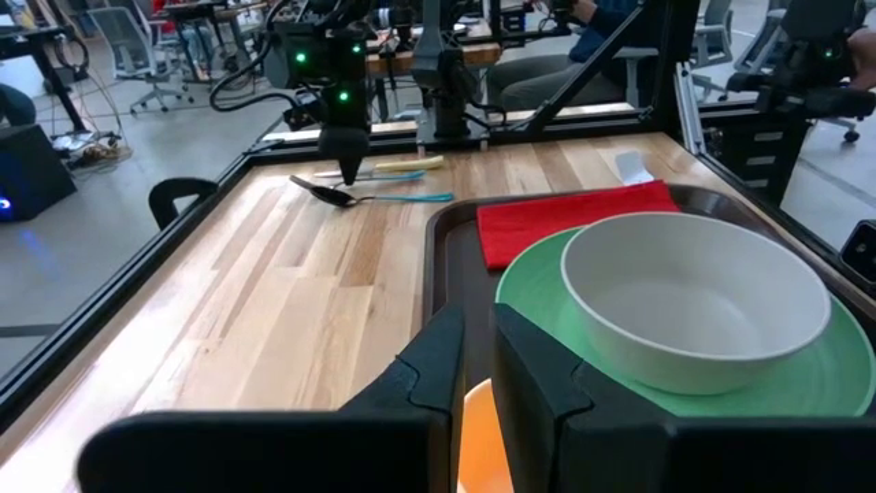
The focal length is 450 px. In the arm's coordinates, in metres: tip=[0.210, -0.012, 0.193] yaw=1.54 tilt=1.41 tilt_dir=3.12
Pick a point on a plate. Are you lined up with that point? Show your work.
Plate: pixel (819, 384)
Going straight down, the gripper lands: below the image
Gap right in the image: about 0.235 m
Gap up in the image: about 0.132 m
Image right, in the arm's axes = (cos(yaw), sin(yaw)) = (cos(1.54), sin(1.54)) = (0.031, 1.000)
Image up, in the arm's axes = (-sin(yaw), cos(yaw)) = (-1.000, 0.031)
Move = gap right * image right + gap up * image up = 0.235 * (0.031, 1.000) + 0.132 * (-1.000, 0.031) = (-0.125, 0.239) m
New position = tip + move = (0.210, -0.012) + (-0.125, 0.239) = (0.085, 0.227) m
Distance to move = sqrt((-0.125)^2 + 0.239^2) = 0.270 m
Lined up (within 0.02 m)? 0.270 >= 0.02, so no
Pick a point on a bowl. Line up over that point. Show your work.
Bowl: pixel (704, 303)
Going straight down, the gripper lands: below the image
Gap right in the image: about 0.199 m
Gap up in the image: about 0.219 m
Image right, in the arm's axes = (cos(yaw), sin(yaw)) = (cos(1.54), sin(1.54)) = (0.031, 1.000)
Image up, in the arm's axes = (-sin(yaw), cos(yaw)) = (-1.000, 0.031)
Move = gap right * image right + gap up * image up = 0.199 * (0.031, 1.000) + 0.219 * (-1.000, 0.031) = (-0.213, 0.206) m
New position = tip + move = (0.210, -0.012) + (-0.213, 0.206) = (-0.003, 0.194) m
Distance to move = sqrt((-0.213)^2 + 0.206^2) = 0.296 m
Lined up already (within 0.02 m)? 0.296 >= 0.02, so no
